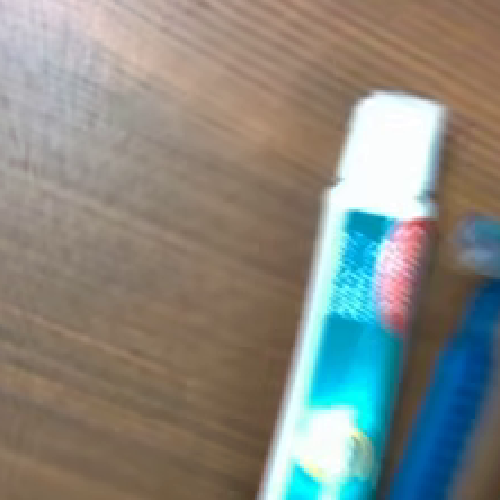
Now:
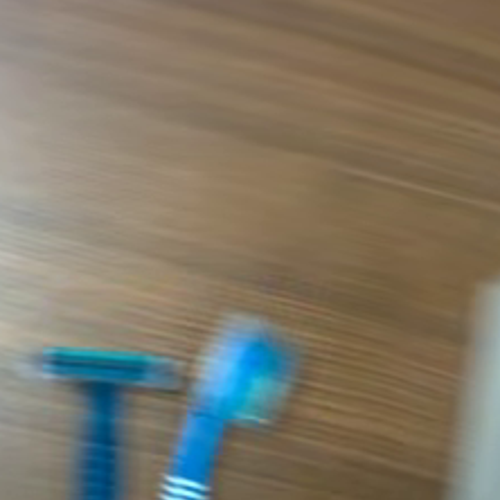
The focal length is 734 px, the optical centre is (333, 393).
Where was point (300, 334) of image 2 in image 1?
out of view
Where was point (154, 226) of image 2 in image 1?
out of view
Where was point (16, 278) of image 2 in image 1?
[404, 84]
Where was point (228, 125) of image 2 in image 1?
out of view
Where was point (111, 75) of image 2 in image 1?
out of view
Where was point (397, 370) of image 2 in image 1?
out of view
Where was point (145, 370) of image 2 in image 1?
out of view
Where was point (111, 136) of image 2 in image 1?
out of view
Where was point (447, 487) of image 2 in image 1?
out of view
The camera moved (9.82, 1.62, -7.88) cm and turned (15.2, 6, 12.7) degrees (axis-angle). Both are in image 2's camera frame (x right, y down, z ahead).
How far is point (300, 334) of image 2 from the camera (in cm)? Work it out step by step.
Same point in image 1: out of view, so can't triangulate
Depth ≈ 27.2 cm
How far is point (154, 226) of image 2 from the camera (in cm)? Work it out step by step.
Same point in image 1: out of view, so can't triangulate
Depth ≈ 26.4 cm
